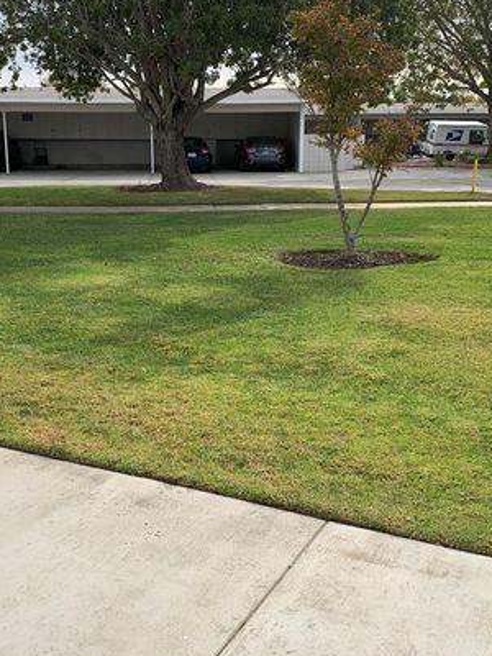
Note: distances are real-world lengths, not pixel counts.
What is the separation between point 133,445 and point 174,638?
1.61 metres

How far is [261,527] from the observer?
3.42m

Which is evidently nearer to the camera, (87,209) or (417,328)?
(417,328)

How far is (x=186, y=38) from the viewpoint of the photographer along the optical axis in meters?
19.8

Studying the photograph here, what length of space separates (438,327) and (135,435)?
122 inches

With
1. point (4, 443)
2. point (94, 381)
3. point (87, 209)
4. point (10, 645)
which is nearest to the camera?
point (10, 645)

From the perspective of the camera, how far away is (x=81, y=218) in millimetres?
15967

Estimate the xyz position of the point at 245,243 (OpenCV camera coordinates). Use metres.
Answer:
(-0.01, -1.17, 11.79)

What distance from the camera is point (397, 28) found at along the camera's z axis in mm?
22276

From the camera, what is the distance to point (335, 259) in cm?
987

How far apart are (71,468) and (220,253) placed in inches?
278

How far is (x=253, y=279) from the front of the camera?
8789 mm

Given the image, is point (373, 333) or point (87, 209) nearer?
point (373, 333)

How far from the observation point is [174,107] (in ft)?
77.7

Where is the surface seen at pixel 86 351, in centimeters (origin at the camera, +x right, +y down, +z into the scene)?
(-113, 17, 592)

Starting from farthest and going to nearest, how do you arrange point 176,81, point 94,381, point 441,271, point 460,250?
point 176,81 → point 460,250 → point 441,271 → point 94,381

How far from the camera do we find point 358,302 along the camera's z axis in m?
7.49

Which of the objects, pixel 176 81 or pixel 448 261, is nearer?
pixel 448 261

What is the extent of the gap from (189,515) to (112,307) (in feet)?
13.5

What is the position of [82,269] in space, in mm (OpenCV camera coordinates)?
(-1842, -656, 9494)

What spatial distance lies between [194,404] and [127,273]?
15.4 feet

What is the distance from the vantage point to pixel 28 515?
351 centimetres

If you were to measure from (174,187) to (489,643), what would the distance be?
21.3m
